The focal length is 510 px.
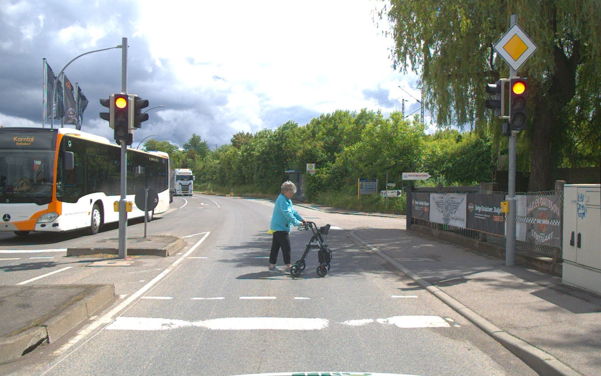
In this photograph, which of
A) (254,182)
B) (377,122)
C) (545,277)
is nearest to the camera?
(545,277)

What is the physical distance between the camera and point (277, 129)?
65264 mm

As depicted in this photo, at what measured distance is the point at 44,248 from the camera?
12336 mm

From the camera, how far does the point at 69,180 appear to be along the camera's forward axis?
47.0 feet

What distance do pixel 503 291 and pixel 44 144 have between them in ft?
38.5

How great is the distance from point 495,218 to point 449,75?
8.14 metres

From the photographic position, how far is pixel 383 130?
35.3 m

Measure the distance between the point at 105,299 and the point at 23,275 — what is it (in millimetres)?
3084

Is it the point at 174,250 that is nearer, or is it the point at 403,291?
the point at 403,291

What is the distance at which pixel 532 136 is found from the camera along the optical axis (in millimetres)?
20016

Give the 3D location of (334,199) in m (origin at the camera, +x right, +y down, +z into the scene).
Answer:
(2.29, 1.10, 40.08)

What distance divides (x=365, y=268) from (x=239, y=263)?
2.49 metres

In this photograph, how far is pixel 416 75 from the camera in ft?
63.3

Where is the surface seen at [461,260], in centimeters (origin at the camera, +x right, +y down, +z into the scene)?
(307, 140, 992)

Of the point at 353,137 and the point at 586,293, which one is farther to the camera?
the point at 353,137

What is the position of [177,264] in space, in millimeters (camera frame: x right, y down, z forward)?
(-2454, 1451, 9701)

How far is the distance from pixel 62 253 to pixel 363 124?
31.9 m

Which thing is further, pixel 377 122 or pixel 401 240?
pixel 377 122

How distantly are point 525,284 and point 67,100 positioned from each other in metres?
31.1

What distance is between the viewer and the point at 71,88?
1266 inches

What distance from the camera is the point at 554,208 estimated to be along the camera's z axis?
8216 mm

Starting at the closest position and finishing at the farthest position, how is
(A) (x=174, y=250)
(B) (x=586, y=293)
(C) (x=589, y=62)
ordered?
(B) (x=586, y=293) < (A) (x=174, y=250) < (C) (x=589, y=62)

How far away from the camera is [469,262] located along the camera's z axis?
9.55 m
